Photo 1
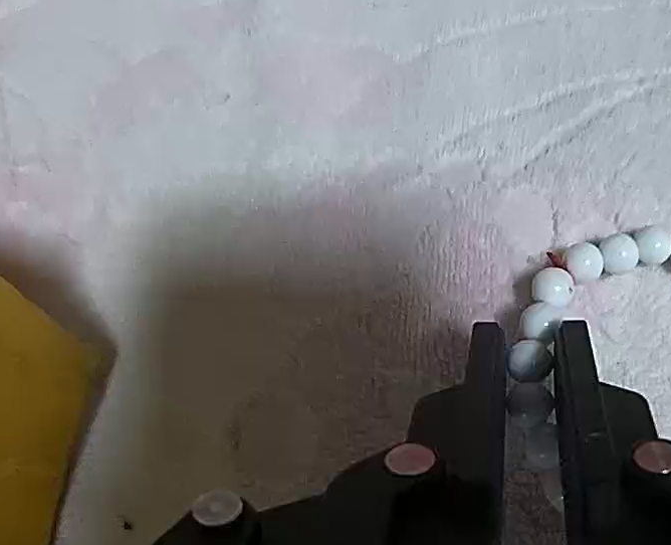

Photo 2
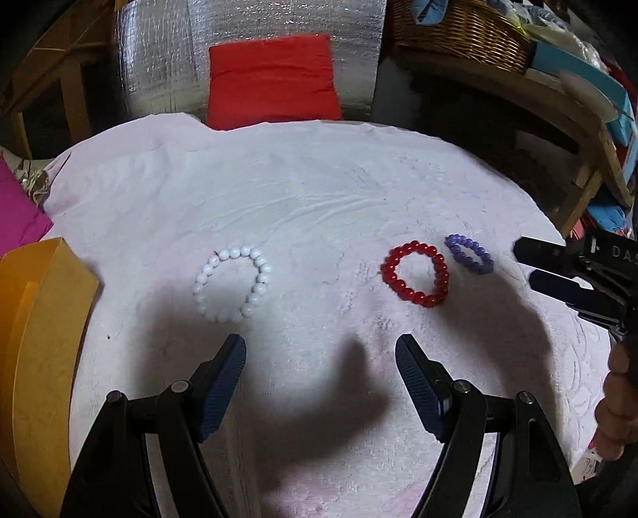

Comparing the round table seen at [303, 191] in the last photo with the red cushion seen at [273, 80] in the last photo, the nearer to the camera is the round table.
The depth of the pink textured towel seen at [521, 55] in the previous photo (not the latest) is 18.9 centimetres.
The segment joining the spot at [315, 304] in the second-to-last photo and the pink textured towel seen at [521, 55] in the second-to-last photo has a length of 10.7 centimetres.
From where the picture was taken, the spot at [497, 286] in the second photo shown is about 19.0 centimetres away.
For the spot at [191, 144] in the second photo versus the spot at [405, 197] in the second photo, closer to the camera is the spot at [405, 197] in the second photo.
